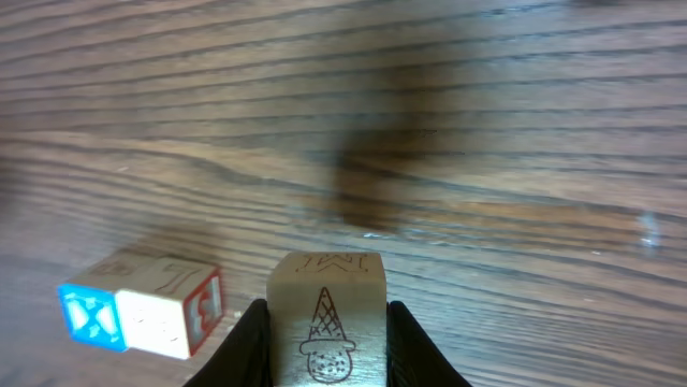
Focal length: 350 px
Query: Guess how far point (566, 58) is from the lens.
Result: 105 mm
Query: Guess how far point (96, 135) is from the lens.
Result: 157 mm
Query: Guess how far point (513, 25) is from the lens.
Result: 105 mm
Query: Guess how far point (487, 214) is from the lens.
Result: 126 mm
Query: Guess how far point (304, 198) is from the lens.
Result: 142 mm
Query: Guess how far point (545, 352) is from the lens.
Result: 138 mm
